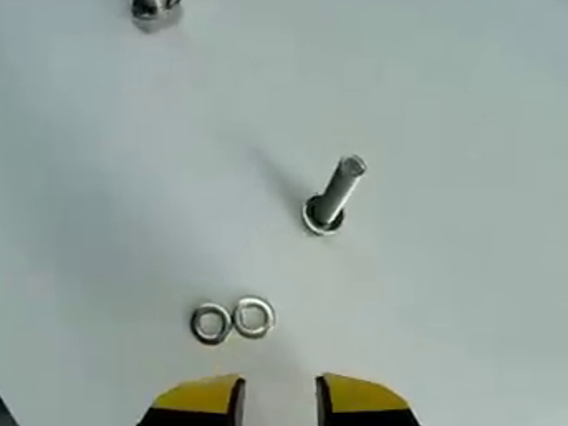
Which is nearer to us in this shot, the thin threaded stud at 332,193 or the white table at 454,72?
A. the thin threaded stud
B. the white table
A
Which one is less deep in the scene, the surface at 322,337 or the surface at 476,221?
A. the surface at 322,337
B. the surface at 476,221
A
Range to the surface at 383,310?
A. 0.161 metres
B. 0.351 metres
A
Is the surface at 148,126 less than 0.3 metres from the camera?
A. Yes
B. No
A
